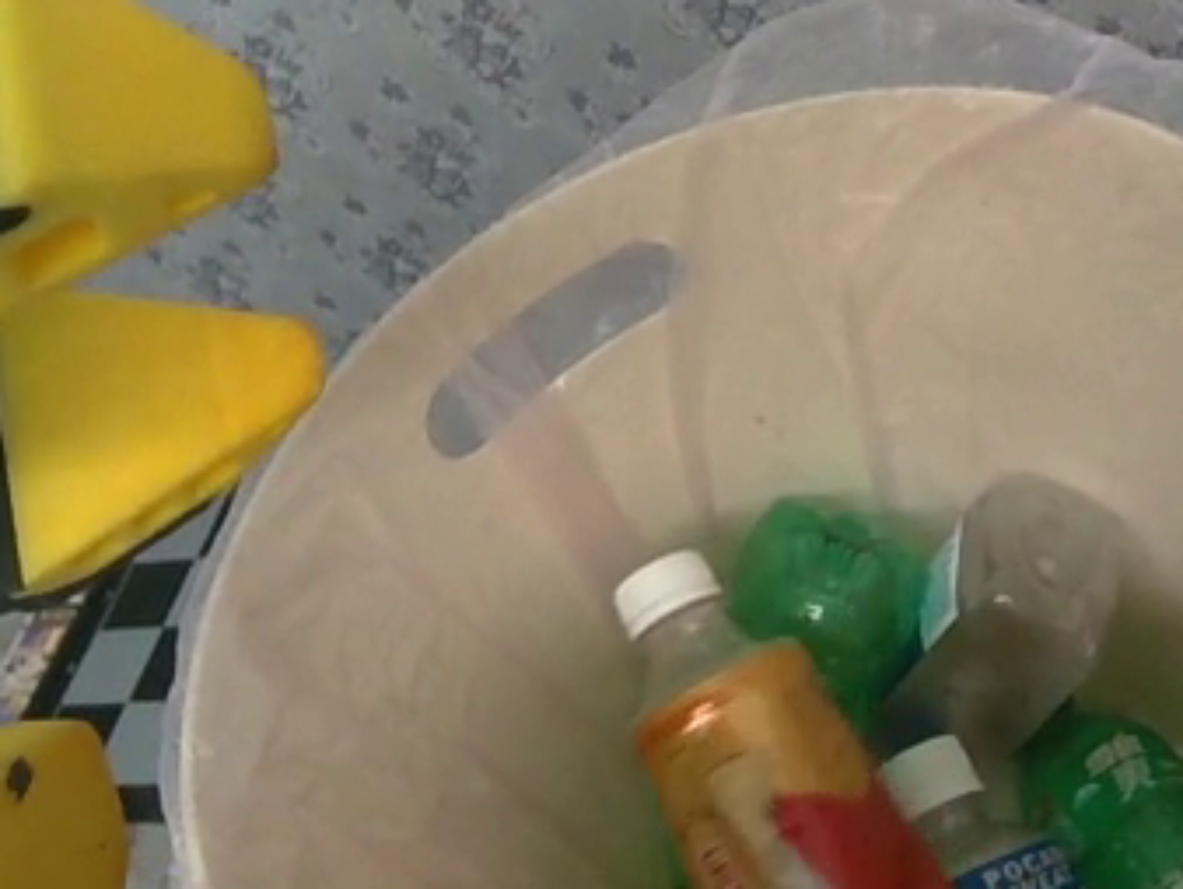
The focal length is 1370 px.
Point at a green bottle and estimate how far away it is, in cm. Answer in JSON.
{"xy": [827, 575], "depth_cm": 44.3}
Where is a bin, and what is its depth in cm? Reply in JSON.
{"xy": [936, 243], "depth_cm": 39.4}
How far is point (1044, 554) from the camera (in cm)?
43.4
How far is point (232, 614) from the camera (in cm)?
30.7
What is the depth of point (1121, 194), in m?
0.344
